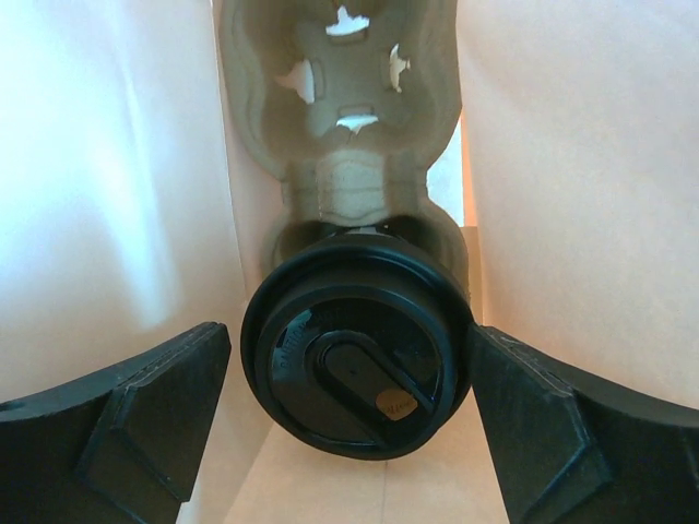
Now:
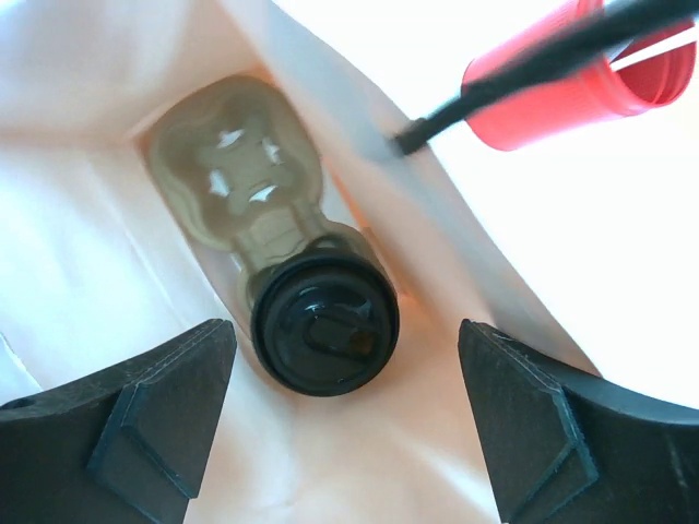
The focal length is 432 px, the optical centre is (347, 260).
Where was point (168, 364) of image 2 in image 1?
on the gripper
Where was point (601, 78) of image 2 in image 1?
out of view
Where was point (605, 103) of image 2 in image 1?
out of view
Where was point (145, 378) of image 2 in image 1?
on the gripper
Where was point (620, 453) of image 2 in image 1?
on the gripper
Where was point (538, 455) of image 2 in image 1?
on the gripper
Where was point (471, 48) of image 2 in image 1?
out of view
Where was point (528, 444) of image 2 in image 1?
on the gripper
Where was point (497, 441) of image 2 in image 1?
on the gripper
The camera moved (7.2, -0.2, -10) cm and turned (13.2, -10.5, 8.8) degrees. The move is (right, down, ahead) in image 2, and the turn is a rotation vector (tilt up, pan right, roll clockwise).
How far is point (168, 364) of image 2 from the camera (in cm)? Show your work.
Match in image 1: it moves with the camera, so can't triangulate
Depth ≈ 10.1 cm
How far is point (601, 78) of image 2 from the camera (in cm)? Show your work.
Match in image 1: out of view, so can't triangulate
Depth ≈ 29.1 cm
